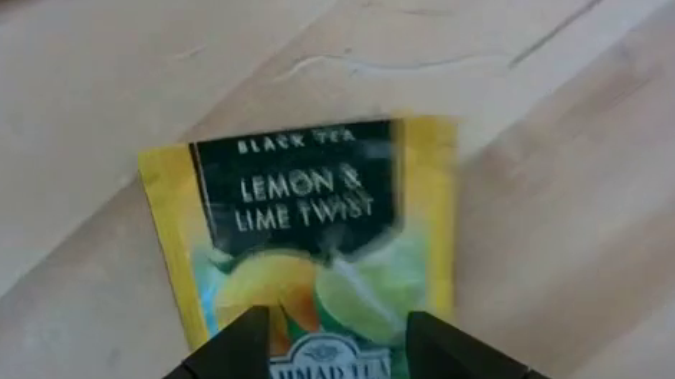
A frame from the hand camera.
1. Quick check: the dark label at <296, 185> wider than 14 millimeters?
Yes
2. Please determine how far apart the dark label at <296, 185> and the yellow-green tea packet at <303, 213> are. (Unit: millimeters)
Roughly 6 millimeters
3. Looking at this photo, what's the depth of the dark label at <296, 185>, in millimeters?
Roughly 100 millimeters
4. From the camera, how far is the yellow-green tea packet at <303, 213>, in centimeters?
Roughly 10.2 centimeters
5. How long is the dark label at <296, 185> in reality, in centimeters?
Roughly 4.2 centimeters
